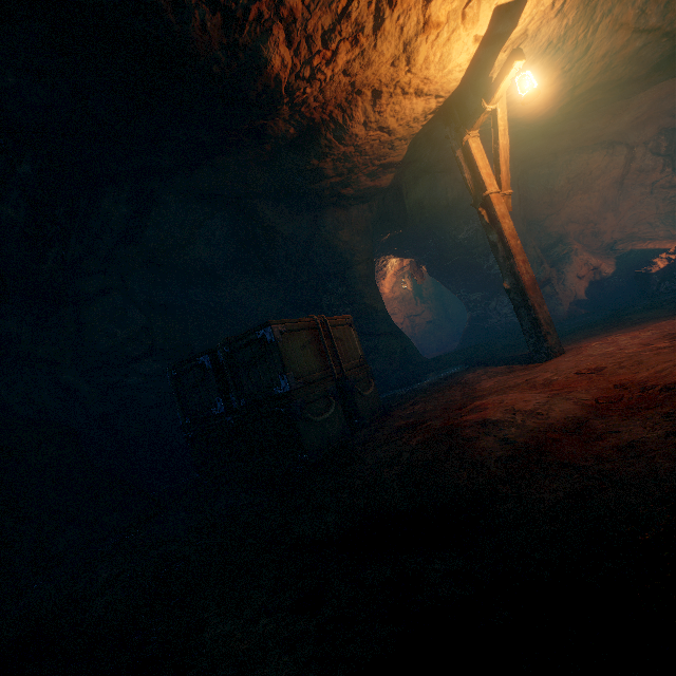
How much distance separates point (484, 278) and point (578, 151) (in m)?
4.72

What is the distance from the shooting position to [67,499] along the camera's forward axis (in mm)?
3547

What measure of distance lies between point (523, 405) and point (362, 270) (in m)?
6.70

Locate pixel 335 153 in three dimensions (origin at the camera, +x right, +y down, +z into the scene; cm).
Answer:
(-5, -340, 623)

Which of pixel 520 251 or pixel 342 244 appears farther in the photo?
pixel 342 244

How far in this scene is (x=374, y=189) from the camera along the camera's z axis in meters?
8.27

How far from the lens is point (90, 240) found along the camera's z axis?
5812 millimetres

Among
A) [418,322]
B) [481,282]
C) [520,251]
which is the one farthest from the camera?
[418,322]

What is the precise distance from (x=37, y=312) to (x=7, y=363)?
0.85 m

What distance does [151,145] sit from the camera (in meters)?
5.29

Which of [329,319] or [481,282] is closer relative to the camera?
[329,319]

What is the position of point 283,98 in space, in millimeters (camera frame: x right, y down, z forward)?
(-701, -3083, 4355)

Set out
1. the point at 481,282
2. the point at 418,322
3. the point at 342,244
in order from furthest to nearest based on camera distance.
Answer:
the point at 418,322 → the point at 481,282 → the point at 342,244

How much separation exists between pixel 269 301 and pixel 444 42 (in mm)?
6114

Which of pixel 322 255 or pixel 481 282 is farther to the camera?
pixel 481 282

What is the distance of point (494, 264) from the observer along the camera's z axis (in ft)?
38.3

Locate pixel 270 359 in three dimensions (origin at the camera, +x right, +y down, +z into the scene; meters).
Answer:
(-0.78, 0.25, 3.94)

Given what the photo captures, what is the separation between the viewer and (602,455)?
2.02 metres

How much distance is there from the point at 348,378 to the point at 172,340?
4135 mm

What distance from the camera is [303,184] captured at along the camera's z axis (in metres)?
7.23

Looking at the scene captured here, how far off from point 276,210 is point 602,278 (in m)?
11.6

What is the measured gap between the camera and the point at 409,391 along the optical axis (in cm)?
709

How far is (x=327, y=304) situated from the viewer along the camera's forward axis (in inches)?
378
